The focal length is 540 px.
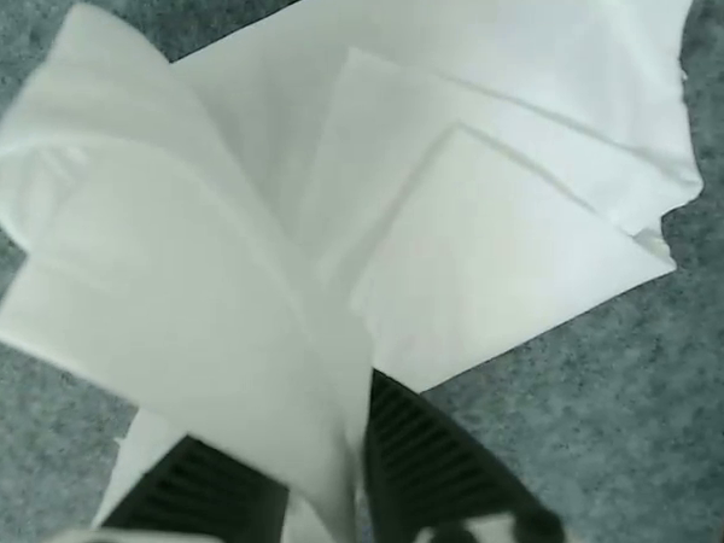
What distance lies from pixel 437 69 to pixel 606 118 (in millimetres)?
61

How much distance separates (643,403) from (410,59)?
16.0 cm

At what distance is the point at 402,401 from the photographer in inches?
5.42

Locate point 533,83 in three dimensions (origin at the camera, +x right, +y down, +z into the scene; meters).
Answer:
(0.059, -0.064, 0.187)

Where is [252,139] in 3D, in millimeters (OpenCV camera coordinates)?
(-38, -46, 190)

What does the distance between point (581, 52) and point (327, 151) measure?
91 millimetres

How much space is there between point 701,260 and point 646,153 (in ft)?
0.153

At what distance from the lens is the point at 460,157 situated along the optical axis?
0.192m

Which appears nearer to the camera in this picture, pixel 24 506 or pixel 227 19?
pixel 227 19

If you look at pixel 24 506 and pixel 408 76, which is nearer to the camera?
pixel 408 76

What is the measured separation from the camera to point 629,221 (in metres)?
0.199

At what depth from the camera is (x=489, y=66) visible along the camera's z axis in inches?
7.31

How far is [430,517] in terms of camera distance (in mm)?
102

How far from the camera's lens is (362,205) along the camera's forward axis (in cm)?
19.9

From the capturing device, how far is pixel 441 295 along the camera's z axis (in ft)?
0.672

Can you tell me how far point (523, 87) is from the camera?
188 mm

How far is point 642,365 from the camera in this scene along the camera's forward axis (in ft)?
0.703

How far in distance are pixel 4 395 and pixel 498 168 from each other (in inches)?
8.27

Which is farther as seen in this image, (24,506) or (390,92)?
(24,506)

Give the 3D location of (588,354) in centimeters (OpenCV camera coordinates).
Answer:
(8.8, 3.2, 21.3)

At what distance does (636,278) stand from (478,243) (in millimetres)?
62
